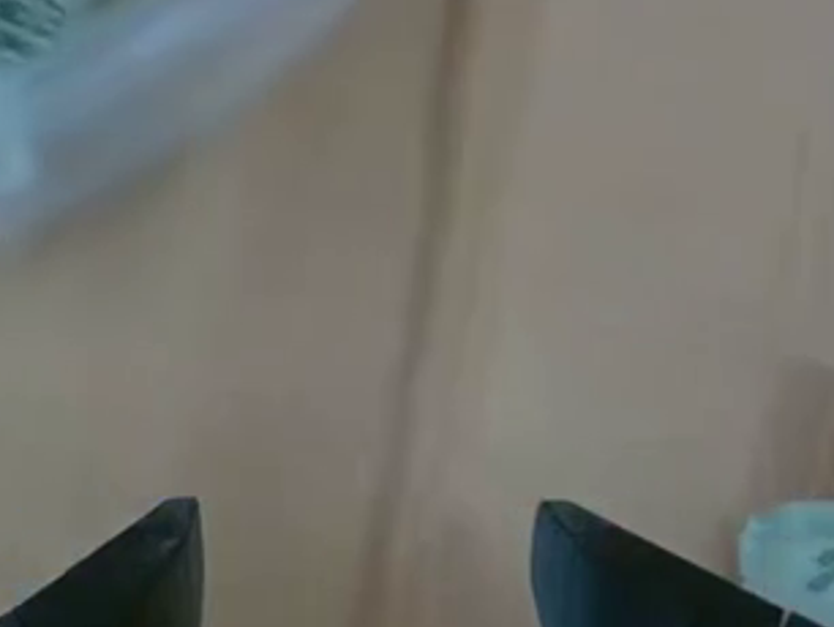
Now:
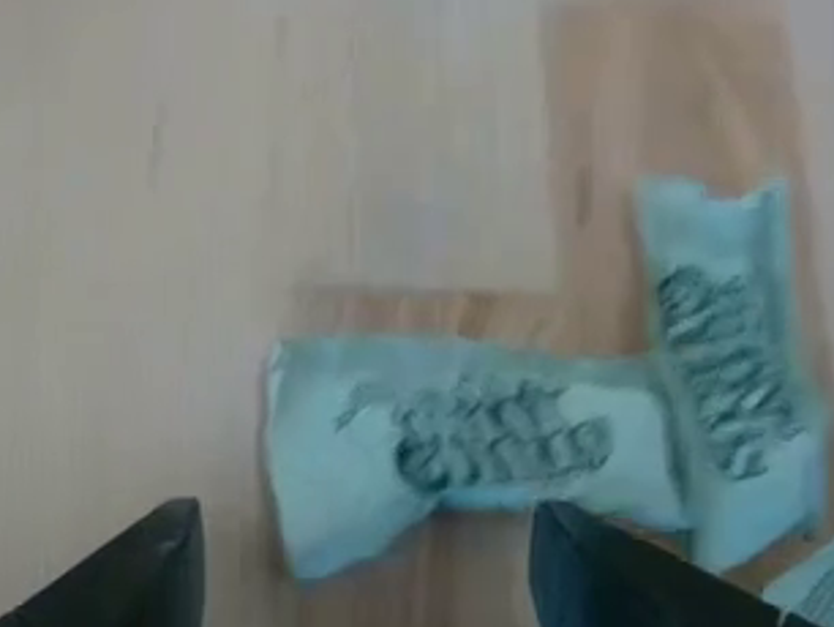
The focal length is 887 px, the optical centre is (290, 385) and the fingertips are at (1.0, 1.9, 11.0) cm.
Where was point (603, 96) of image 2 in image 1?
out of view
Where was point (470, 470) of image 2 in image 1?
out of view
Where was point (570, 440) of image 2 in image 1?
out of view
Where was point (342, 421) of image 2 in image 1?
[817, 585]
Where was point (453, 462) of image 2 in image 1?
out of view
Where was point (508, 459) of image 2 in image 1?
out of view
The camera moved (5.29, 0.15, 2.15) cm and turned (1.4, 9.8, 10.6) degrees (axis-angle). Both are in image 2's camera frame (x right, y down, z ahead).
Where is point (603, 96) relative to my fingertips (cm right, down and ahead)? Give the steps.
Match in image 1: out of view, so can't triangulate
Estimated depth ≈ 13.6 cm
Right of the camera = (x - centre x) × depth / focal length = (603 - 290) × 13.6 / 887 = 4.8 cm
Down from the camera = (y - centre y) × depth / focal length = (96 - 385) × 13.6 / 887 = -4.4 cm
Offset = (right, down, depth) - fingertips = (4.8, -4.4, 13.6) - (1.0, 1.9, 11.0) = (3.8, -6.3, 2.6) cm
Would the fingertips close on that exact spot? no
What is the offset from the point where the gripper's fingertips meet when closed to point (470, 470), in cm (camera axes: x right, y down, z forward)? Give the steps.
Match in image 1: out of view, so can't triangulate
Estimated depth ≈ 11.5 cm
Right of the camera = (x - centre x) × depth / focal length = (470 - 290) × 11.5 / 887 = 2.3 cm
Down from the camera = (y - centre y) × depth / focal length = (470 - 385) × 11.5 / 887 = 1.1 cm
Offset = (right, down, depth) - fingertips = (2.3, 1.1, 11.5) - (1.0, 1.9, 11.0) = (1.3, -0.8, 0.5) cm
Would the fingertips close on that exact spot? maybe
